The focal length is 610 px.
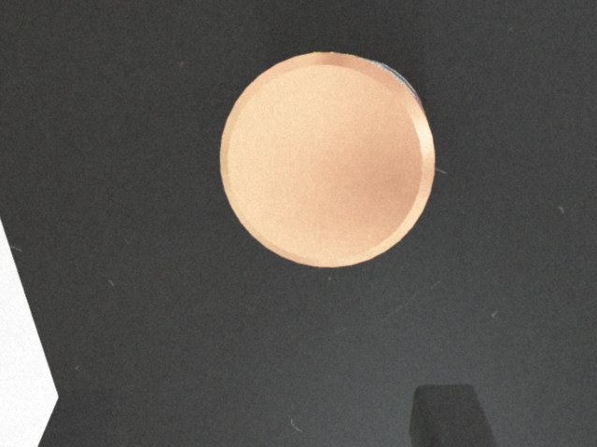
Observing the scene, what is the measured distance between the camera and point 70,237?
35.2 centimetres

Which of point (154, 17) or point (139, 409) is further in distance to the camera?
point (139, 409)

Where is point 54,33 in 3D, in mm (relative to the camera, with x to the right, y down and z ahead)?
(-131, -102, 324)

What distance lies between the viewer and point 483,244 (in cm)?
31.1

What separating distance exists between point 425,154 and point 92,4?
0.211 meters

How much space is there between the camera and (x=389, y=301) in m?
0.327

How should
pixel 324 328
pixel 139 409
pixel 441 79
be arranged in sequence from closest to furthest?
pixel 441 79 → pixel 324 328 → pixel 139 409

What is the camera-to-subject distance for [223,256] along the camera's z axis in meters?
0.338

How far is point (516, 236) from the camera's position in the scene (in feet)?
1.007

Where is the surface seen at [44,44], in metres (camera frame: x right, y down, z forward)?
(-0.137, -0.097, 0.326)

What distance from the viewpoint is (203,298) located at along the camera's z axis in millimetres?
347

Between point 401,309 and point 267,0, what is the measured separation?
17.4 cm

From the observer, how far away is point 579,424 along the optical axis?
1.067 ft

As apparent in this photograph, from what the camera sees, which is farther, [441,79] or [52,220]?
[52,220]

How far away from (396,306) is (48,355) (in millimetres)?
216

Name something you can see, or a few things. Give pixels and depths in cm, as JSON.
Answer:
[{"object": "can", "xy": [327, 158], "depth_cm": 20.3}]

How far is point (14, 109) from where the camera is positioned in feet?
1.111

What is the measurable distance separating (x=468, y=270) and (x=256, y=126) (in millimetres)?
162
